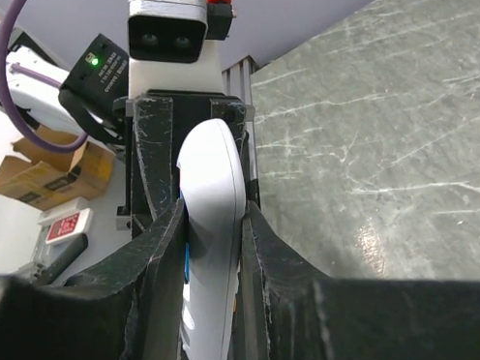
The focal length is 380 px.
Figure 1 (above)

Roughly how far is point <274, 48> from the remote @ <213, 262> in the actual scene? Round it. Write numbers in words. Sixty-one centimetres.
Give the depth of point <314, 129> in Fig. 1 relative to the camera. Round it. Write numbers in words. Fifty-one centimetres.
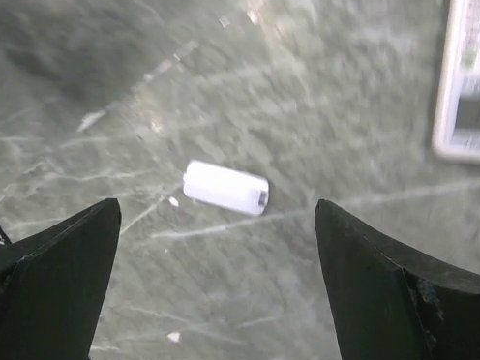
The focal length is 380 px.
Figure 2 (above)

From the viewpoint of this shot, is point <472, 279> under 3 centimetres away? No.
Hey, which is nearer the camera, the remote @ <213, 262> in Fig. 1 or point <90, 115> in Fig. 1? The remote @ <213, 262> in Fig. 1.
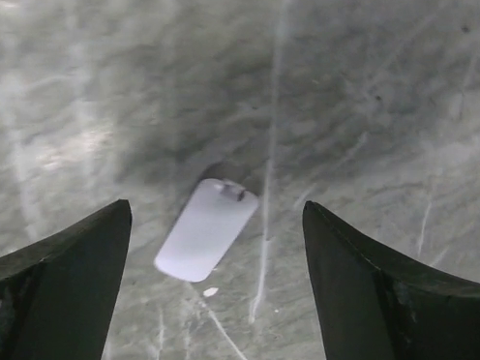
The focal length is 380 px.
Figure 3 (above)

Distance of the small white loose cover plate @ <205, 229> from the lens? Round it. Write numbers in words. Seventeen centimetres.
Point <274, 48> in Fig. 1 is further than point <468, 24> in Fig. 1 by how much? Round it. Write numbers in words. Twenty-four centimetres.
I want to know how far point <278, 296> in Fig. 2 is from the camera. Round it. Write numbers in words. Twenty-nine centimetres.
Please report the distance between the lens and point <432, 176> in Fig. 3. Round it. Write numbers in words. Seventeen centimetres.
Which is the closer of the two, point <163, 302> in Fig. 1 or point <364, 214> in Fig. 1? Point <163, 302> in Fig. 1.
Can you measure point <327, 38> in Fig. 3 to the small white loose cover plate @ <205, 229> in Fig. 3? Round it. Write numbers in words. Nine centimetres.
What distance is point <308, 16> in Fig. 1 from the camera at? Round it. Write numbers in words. Sixty-three centimetres.
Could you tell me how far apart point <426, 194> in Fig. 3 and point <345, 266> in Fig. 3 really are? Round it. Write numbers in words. Ten centimetres.
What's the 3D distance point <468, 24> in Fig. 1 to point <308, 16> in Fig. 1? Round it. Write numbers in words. Twenty-six centimetres.
